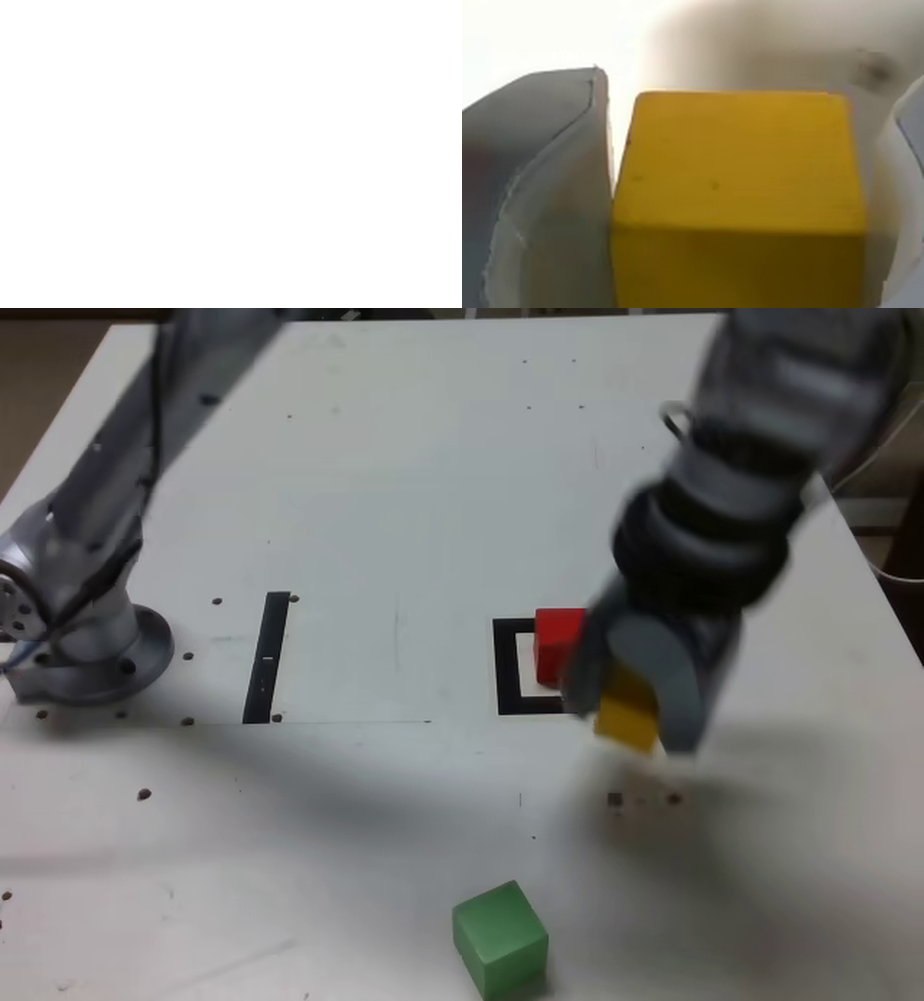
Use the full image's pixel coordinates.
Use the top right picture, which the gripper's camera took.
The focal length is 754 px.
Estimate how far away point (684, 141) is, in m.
0.12
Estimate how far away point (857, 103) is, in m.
0.20
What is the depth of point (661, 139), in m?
0.12
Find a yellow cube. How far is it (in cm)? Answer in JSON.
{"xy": [740, 234], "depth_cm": 11.0}
